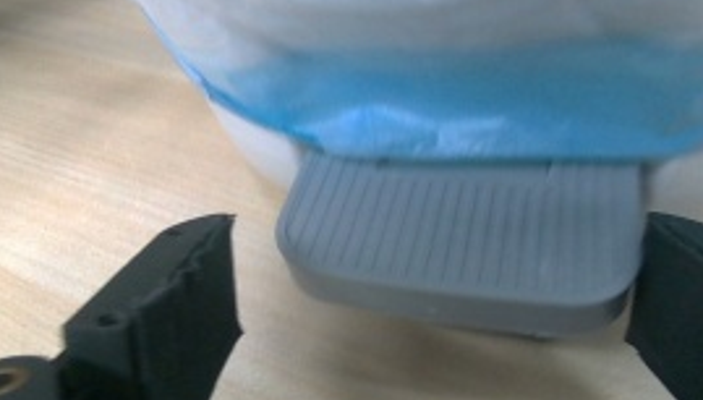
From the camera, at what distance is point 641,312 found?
8.6 cm

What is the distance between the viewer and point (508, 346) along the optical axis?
12.3 centimetres

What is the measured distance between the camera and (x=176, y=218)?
16.0cm

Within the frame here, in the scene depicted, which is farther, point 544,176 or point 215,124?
point 215,124

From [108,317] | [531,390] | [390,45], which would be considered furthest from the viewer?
[531,390]

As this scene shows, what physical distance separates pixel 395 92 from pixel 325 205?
0.025 metres

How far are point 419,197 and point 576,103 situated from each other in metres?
0.032

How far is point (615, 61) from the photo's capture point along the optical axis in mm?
86

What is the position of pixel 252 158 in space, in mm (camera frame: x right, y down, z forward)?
(-26, -11, 152)

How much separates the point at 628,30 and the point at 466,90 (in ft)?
0.095

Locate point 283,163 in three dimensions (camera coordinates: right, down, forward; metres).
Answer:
(-0.016, -0.009, 0.136)

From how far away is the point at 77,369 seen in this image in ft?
0.206

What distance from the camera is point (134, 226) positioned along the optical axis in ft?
0.526

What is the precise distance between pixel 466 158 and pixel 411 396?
0.179 ft

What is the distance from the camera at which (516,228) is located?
0.090 metres

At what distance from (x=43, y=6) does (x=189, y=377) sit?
22.5 centimetres

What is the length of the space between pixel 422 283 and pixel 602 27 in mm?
46

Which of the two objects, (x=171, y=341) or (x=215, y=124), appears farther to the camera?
(x=215, y=124)

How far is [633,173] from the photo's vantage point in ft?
0.303

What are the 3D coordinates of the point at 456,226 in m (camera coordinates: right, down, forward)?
(0.017, 0.004, 0.092)

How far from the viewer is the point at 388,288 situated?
0.089 meters

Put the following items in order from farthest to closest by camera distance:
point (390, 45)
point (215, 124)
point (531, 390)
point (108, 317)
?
point (215, 124), point (531, 390), point (390, 45), point (108, 317)
